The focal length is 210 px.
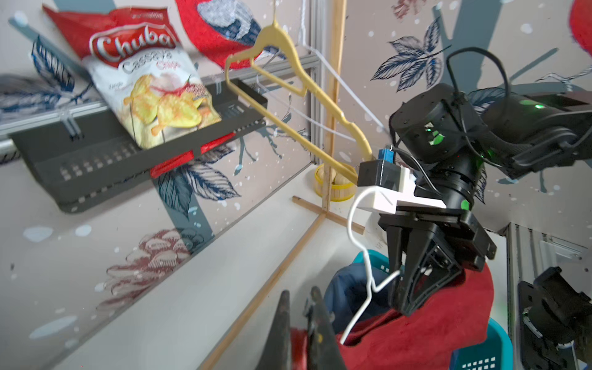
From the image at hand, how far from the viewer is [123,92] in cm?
34.0

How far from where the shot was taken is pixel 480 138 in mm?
231

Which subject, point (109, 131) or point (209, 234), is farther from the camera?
point (209, 234)

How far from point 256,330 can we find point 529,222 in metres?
0.832

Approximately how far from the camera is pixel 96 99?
386 mm

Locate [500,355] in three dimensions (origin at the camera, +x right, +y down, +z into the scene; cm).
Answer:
(32.0, 25.3, 32.2)

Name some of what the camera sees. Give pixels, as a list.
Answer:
- yellow hanger (288, 83)

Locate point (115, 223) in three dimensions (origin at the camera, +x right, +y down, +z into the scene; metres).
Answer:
(-0.414, 0.093, 0.480)

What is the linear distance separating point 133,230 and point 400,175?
60.4cm

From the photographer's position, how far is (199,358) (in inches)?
16.49

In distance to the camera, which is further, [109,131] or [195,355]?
[195,355]

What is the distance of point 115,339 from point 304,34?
956 mm

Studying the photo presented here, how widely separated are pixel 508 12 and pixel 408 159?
54.3cm

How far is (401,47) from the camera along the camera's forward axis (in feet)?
2.064

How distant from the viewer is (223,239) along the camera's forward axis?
658 mm

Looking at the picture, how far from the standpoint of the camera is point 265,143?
31.22 inches

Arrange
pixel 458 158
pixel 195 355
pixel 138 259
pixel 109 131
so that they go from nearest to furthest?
pixel 458 158
pixel 109 131
pixel 195 355
pixel 138 259

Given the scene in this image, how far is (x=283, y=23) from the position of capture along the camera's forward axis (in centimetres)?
66.1
